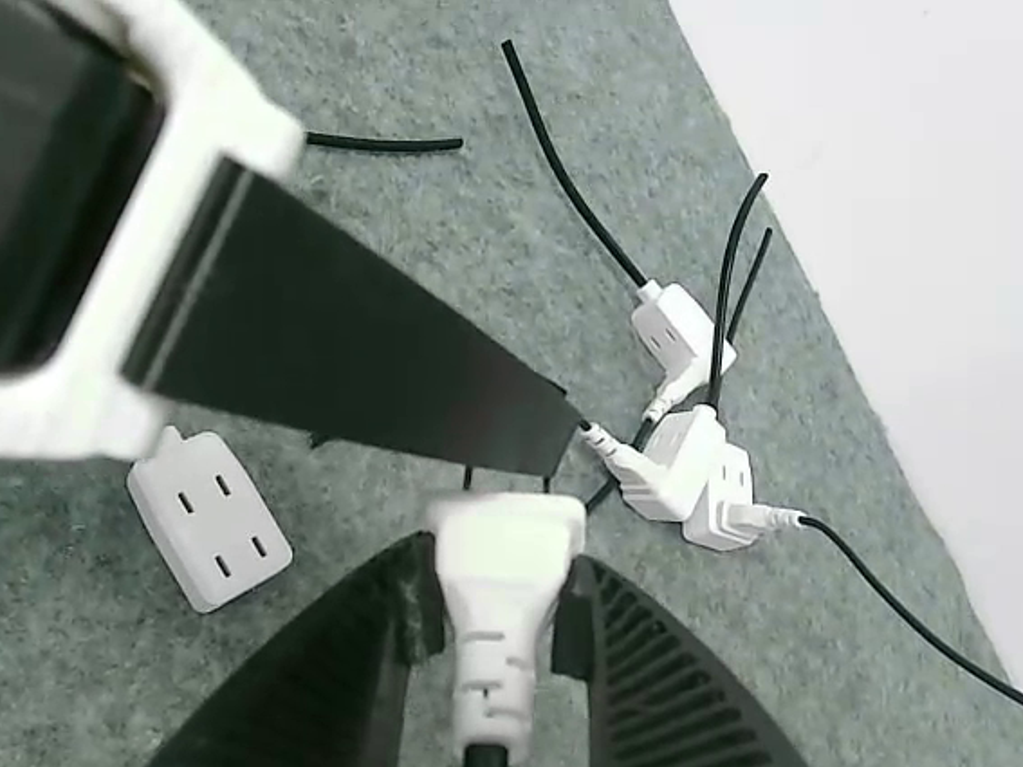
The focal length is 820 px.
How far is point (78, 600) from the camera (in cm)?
24.9
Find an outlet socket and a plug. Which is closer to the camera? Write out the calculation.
Outlet socket: at (211, 520), depth: about 26.1 cm
Plug: at (500, 540), depth: about 13.1 cm
Compare the depths: 13.1 < 26.1
Closer to the camera: plug
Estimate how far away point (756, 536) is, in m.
0.387
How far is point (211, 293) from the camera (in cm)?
7.4
